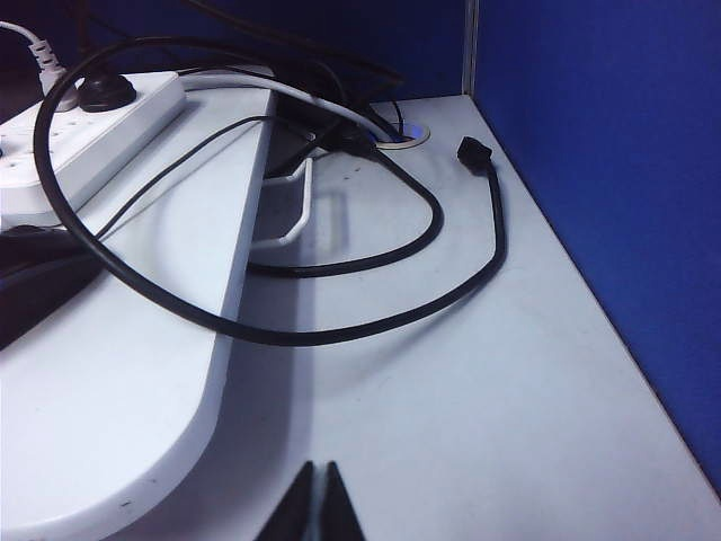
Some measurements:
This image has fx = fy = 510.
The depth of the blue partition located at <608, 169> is 10.9 inches.
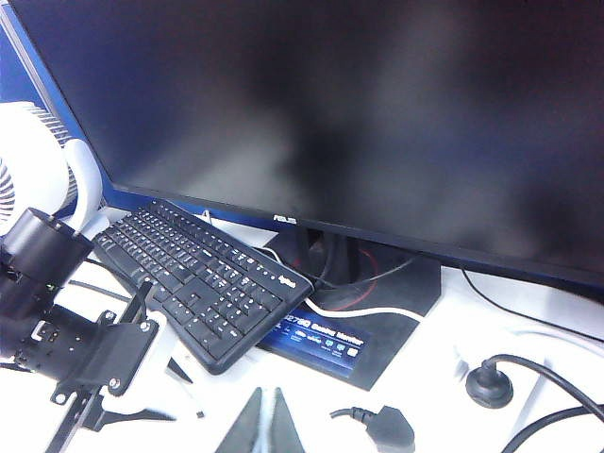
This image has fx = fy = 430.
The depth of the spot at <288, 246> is 24.6 inches.
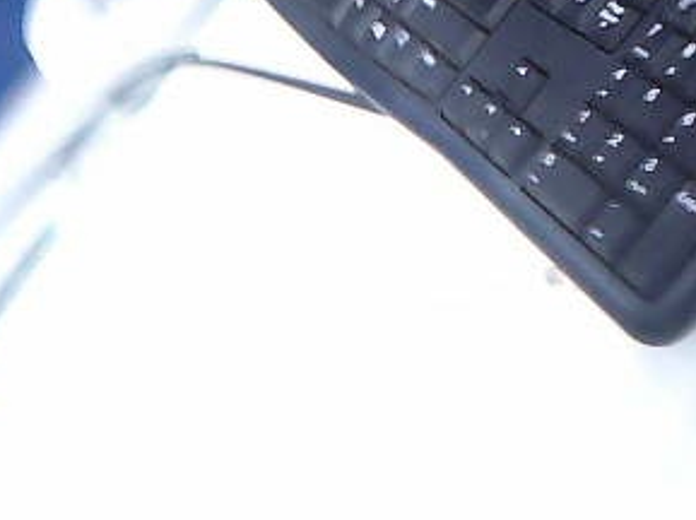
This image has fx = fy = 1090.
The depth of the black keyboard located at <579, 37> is 15.5 inches.
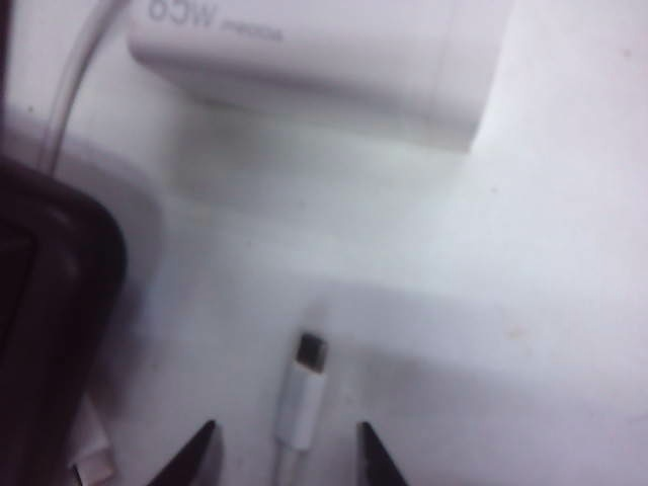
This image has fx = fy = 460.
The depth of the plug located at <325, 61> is 3.1 inches.
